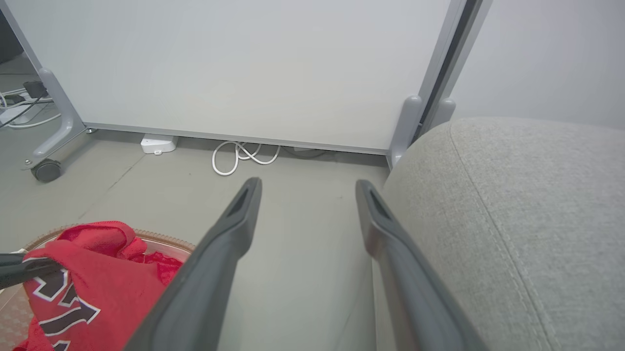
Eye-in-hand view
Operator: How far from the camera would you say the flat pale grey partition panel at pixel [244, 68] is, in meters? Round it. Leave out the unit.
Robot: 0.56
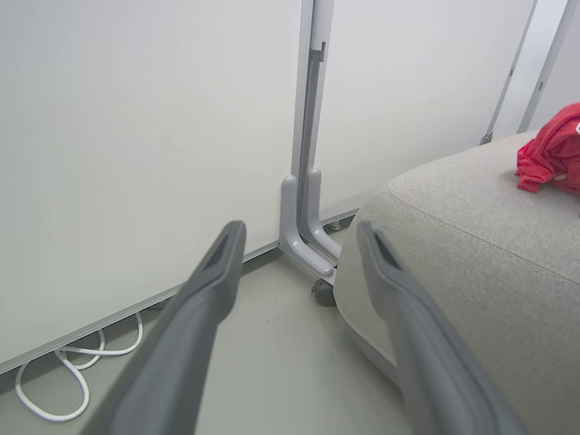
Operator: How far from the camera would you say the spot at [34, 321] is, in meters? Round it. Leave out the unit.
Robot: 0.45
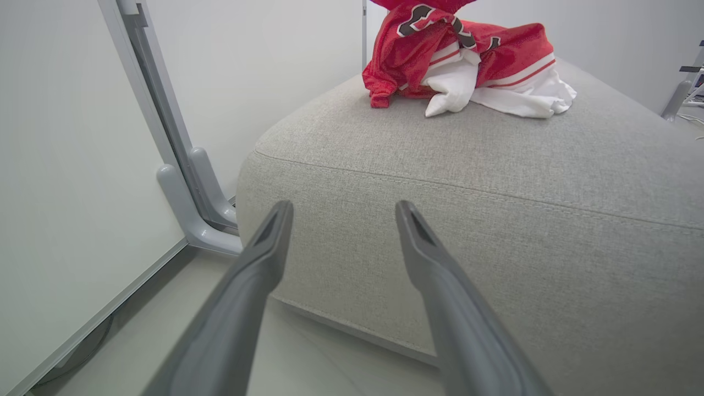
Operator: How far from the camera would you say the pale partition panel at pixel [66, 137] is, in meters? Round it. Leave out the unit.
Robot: 0.36
